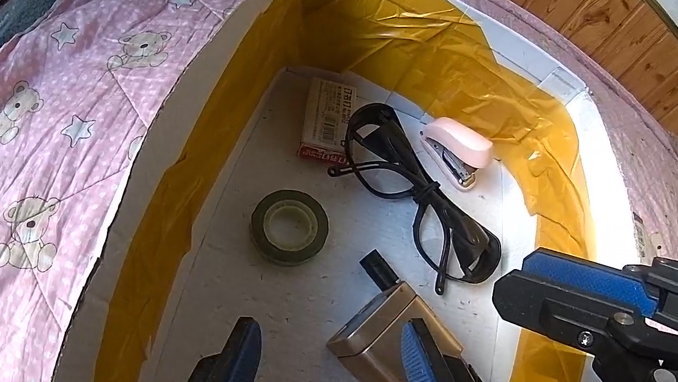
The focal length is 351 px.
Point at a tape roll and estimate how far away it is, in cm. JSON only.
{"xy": [290, 227], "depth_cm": 21.1}
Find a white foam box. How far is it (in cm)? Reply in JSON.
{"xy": [194, 88], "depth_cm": 11.4}
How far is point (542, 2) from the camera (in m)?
0.425
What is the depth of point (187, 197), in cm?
15.0
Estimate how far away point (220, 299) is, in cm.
19.0
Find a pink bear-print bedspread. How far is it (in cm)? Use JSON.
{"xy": [45, 105], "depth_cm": 20.0}
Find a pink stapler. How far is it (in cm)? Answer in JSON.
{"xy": [458, 150], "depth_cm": 24.0}
